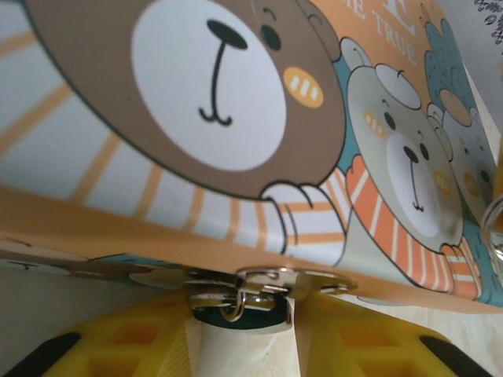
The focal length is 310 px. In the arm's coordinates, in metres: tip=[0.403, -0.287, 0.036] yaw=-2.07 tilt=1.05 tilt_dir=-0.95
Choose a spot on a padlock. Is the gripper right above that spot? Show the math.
Padlock: at (236, 305)
Going straight down, the gripper lands at: (248, 303)
Gap right in the picture ~ -0.012 m
Gap up in the picture ~ -0.002 m
Picture right, in the arm's axes = (cos(yaw), sin(yaw)) = (cos(-2.07), sin(-2.07)) = (-0.479, -0.878)
Picture up, in the arm's axes = (-sin(yaw), cos(yaw)) = (0.878, -0.479)
Move = gap right * picture right + gap up * picture up = -0.012 * (-0.479, -0.878) + (-0.002) * (0.878, -0.479) = (0.004, 0.011) m
Target = tip + move = (0.403, -0.287) + (0.004, 0.011) = (0.407, -0.276) m
Length of the move = sqrt(0.004**2 + 0.011**2) = 0.012 m
Lined up (within 0.02 m)? 0.012 < 0.02, so yes
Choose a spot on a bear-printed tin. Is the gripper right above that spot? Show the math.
Bear-printed tin: at (196, 118)
Going straight down, the gripper lands at: (248, 303)
Gap right in the picture ~ -0.044 m
Gap up in the picture ~ 0.020 m
Picture right, in the arm's axes = (cos(yaw), sin(yaw)) = (cos(-2.07), sin(-2.07)) = (-0.479, -0.878)
Picture up, in the arm's axes = (-sin(yaw), cos(yaw)) = (0.878, -0.479)
Move = gap right * picture right + gap up * picture up = -0.044 * (-0.479, -0.878) + 0.020 * (0.878, -0.479) = (0.039, 0.029) m
Target = tip + move = (0.403, -0.287) + (0.039, 0.029) = (0.442, -0.258) m
Length of the move = sqrt(0.039**2 + 0.029**2) = 0.049 m
Lined up (within 0.02 m)? 0.049 >= 0.02, so no
